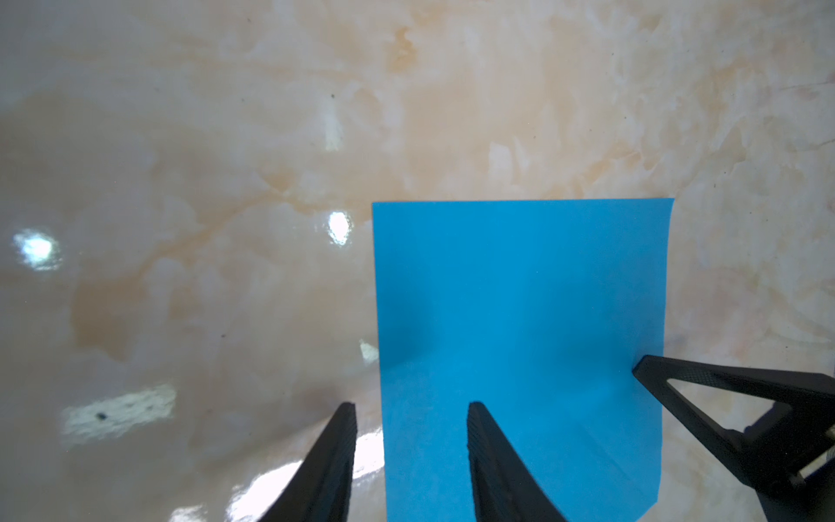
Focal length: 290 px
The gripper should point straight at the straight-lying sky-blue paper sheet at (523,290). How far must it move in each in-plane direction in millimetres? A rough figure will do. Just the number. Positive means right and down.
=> 50, -14
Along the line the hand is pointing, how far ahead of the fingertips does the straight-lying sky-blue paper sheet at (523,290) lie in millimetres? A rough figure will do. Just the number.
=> 50
